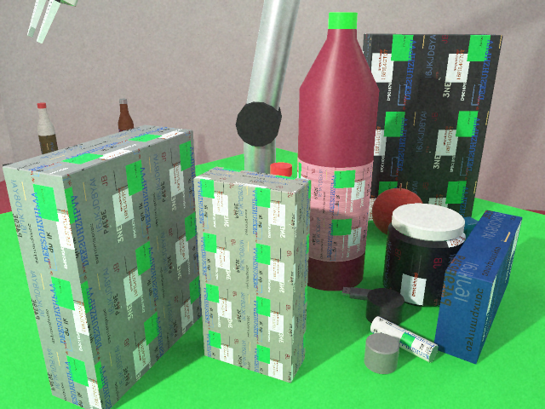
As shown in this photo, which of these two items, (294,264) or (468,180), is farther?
(468,180)

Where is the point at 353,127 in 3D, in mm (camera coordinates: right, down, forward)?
(86, -81, 486)

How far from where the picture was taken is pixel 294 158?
110.6cm

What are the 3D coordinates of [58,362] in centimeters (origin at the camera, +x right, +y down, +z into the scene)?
(-17.5, 12.9, 37.8)

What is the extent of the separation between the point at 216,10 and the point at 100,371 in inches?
115.45

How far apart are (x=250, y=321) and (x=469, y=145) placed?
1.594 feet

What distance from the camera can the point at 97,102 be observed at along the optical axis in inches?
131.23

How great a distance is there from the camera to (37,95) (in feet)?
11.157

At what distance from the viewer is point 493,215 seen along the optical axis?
547 mm

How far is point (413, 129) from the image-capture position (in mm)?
702

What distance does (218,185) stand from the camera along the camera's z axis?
37.3 cm

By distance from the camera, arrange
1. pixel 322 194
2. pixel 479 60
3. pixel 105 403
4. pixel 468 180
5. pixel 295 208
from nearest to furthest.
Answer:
pixel 295 208 < pixel 105 403 < pixel 322 194 < pixel 479 60 < pixel 468 180

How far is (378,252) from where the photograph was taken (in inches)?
25.64

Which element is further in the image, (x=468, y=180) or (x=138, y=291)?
(x=468, y=180)

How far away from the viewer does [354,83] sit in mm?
475

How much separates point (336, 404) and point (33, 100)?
3.661 meters

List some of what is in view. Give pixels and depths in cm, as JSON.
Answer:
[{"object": "cylinder", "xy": [385, 305], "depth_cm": 48.6}]

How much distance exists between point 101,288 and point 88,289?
1.3cm
